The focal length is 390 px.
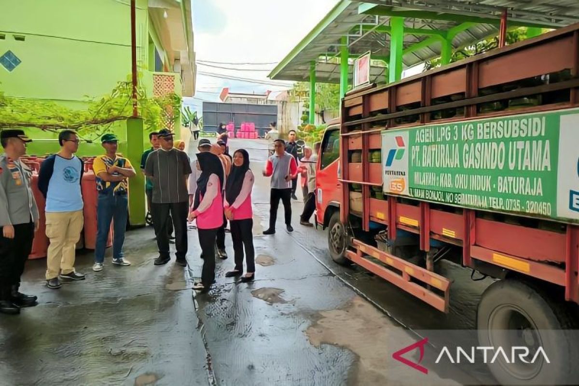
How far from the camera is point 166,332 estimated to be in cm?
354

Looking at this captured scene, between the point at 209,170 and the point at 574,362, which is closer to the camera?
the point at 574,362

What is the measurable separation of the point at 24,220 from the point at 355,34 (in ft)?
32.8

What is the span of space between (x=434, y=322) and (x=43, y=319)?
3.79 m

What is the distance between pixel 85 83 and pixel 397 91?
7.42 meters

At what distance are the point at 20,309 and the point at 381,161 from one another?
4010 mm

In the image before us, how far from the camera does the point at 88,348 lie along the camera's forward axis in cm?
326

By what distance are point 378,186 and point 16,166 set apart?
3749 millimetres

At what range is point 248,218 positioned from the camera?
4.82m

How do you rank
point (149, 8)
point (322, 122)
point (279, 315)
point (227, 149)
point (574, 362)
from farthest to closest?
1. point (322, 122)
2. point (149, 8)
3. point (227, 149)
4. point (279, 315)
5. point (574, 362)

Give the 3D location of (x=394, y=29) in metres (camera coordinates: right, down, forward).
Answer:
(2.57, -4.02, 9.59)

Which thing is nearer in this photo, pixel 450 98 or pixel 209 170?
pixel 450 98

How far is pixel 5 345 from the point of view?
10.8 feet

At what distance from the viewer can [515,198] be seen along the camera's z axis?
2600mm

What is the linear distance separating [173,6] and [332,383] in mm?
10059

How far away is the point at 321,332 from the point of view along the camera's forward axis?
358 centimetres

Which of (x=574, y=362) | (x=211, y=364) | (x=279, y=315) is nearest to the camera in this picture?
(x=574, y=362)

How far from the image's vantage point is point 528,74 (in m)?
2.59

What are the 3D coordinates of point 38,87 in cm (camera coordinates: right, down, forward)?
(-541, -228, 841)

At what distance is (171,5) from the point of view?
32.7 ft

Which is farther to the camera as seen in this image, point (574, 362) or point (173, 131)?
point (173, 131)

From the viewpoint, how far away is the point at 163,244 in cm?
562

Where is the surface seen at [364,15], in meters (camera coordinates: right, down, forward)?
(1.81, -4.30, 9.48)
